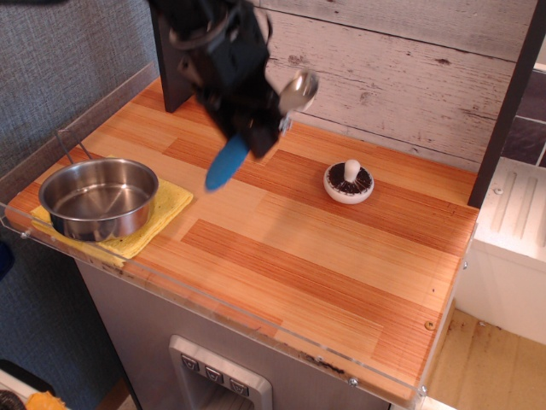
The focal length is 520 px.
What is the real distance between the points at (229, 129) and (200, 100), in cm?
3.5
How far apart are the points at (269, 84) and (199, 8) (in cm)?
6.6
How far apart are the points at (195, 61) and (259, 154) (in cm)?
8.5
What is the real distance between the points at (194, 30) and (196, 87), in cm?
8.4
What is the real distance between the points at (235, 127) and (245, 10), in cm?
10.3
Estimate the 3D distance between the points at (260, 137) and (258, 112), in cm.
3.3
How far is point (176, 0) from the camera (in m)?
0.308
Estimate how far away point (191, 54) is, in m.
0.347
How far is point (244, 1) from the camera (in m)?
0.341
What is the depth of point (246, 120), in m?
0.362
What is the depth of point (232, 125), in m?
0.413
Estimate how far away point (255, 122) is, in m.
0.368
